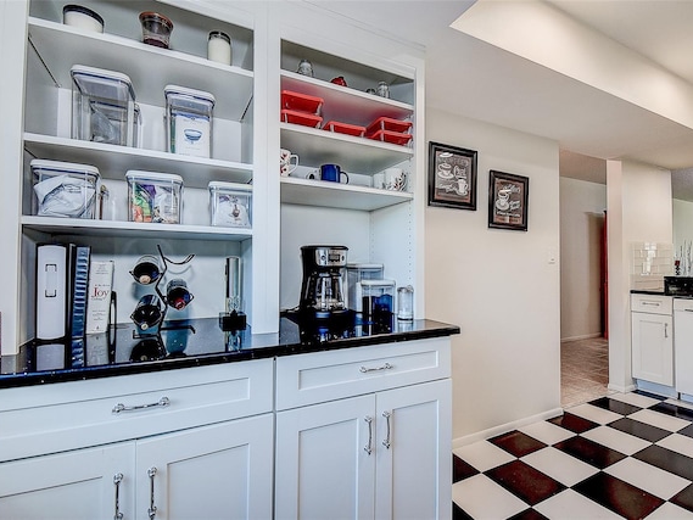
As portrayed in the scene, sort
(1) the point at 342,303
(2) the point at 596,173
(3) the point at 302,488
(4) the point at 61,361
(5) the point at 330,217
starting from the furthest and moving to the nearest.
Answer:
(2) the point at 596,173, (5) the point at 330,217, (1) the point at 342,303, (3) the point at 302,488, (4) the point at 61,361

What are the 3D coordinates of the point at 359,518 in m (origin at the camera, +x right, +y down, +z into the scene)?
(0.05, 0.87, 1.19)

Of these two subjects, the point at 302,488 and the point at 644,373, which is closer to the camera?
the point at 302,488

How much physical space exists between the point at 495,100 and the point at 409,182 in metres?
0.92

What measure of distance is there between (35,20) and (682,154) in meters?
4.26

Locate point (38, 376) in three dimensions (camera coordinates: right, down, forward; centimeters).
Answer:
(-70, 27, 82)

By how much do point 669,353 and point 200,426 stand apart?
12.1 feet

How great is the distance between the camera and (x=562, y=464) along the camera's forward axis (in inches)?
77.1

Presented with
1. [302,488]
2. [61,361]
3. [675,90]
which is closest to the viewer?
[61,361]

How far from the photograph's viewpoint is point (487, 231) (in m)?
2.33

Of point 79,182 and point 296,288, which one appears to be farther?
point 296,288

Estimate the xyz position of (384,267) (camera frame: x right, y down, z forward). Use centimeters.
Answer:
(19, 4, 177)

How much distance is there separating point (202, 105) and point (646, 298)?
3.75 meters

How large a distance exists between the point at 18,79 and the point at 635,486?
300 centimetres

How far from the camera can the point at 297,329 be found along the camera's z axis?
137 centimetres

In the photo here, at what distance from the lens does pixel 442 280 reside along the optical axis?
2162mm

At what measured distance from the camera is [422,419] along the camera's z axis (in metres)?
1.32

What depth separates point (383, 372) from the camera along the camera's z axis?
1251 mm

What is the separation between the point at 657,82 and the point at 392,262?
2.11 m

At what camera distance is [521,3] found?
1581 mm

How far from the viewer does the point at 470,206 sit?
223 cm

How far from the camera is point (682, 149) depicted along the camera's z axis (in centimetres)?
283
